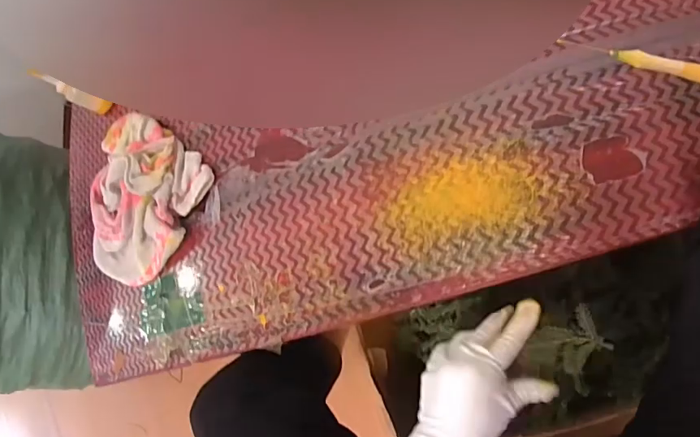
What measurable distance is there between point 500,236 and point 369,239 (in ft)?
0.419

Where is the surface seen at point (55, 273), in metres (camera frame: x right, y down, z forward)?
(-0.651, 0.098, 0.940)

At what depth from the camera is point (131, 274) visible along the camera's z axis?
2.130 ft

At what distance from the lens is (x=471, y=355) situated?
15.31 inches

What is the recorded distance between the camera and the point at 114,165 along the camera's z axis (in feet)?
1.917

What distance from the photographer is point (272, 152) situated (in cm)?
55.2

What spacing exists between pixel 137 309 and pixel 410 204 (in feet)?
1.396

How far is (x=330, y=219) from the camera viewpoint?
50.6cm

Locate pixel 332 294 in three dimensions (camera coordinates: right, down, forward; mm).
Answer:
(-19, 75, 496)

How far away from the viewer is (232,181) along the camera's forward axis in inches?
22.68

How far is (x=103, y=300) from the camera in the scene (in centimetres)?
69.4

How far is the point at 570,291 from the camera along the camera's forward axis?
0.554 meters

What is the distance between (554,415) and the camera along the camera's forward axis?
21.89 inches

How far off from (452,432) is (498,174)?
0.742ft

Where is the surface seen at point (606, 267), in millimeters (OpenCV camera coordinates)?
(298, 56, 526)
